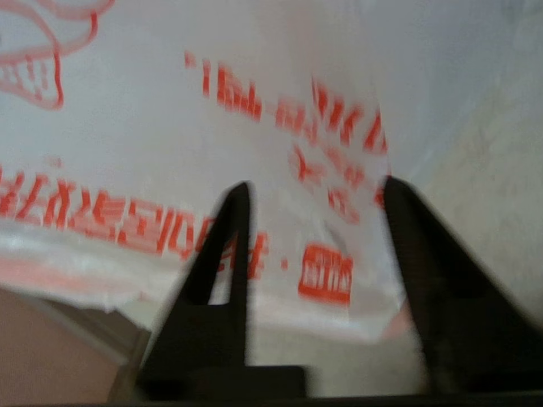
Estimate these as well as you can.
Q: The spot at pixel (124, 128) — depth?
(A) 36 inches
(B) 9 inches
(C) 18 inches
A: (B)
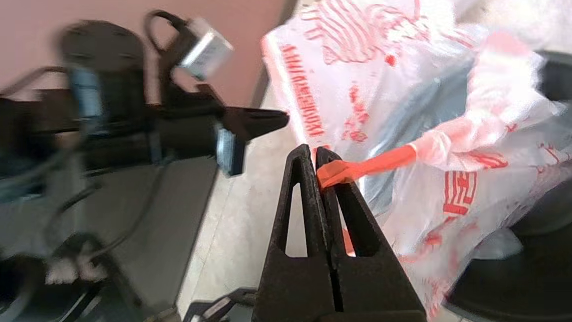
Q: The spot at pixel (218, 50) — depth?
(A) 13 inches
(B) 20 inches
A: (A)
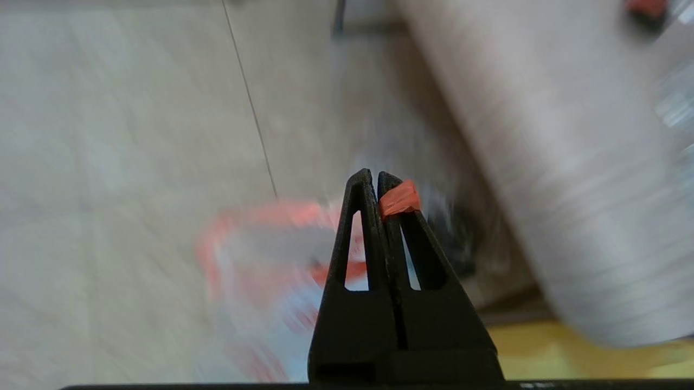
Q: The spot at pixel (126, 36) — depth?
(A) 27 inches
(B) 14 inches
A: (A)
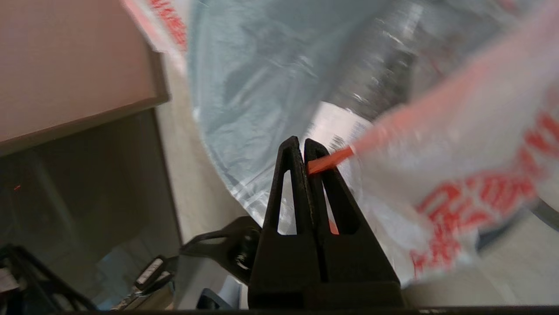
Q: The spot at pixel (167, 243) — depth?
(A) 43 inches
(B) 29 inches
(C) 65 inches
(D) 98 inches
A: (A)
